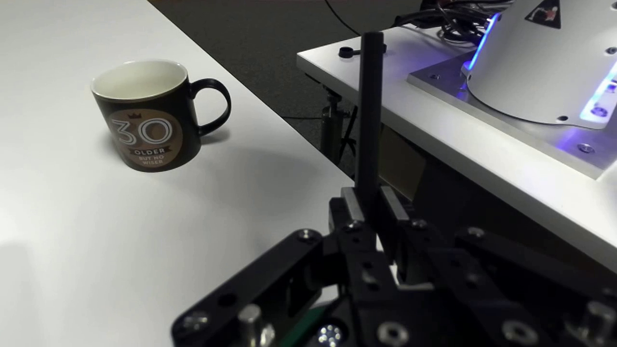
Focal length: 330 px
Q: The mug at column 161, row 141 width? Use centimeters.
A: I'd estimate 11.9 cm.
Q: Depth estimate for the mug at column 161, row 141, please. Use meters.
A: The camera is 0.332 m from the mug at column 161, row 141.
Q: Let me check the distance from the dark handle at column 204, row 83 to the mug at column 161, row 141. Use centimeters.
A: They're about 7.4 cm apart.
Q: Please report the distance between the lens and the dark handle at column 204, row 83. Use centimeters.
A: Depth: 34.2 cm.
